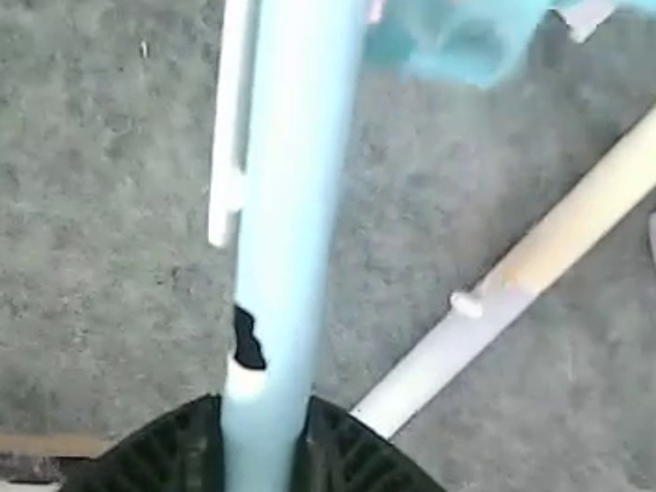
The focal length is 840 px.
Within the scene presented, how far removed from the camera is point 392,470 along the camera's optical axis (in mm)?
114

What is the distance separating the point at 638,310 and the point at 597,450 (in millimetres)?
44

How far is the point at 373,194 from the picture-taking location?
7.79 inches

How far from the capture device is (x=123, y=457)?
11.0 cm

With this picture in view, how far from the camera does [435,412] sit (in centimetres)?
22.5

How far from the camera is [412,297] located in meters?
0.210

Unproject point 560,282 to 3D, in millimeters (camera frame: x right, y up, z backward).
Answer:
(57, -9, -206)

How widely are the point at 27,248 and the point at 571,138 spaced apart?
13.2 cm

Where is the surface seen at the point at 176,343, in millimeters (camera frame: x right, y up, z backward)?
(-40, -26, -218)

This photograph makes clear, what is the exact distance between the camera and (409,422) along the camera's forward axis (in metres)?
0.226

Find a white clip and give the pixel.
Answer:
[228,125]

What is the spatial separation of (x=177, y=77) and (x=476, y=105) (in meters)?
0.066

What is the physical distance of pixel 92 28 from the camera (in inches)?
7.19

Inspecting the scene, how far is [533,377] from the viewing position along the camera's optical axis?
21.9 centimetres

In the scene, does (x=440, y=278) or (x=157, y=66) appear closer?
(x=157, y=66)

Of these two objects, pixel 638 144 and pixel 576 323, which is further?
pixel 576 323

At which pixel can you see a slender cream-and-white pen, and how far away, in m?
(597, 202), 0.188 m

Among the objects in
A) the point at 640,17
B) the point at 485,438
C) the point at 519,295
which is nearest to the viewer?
the point at 640,17

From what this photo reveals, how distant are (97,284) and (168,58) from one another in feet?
0.200
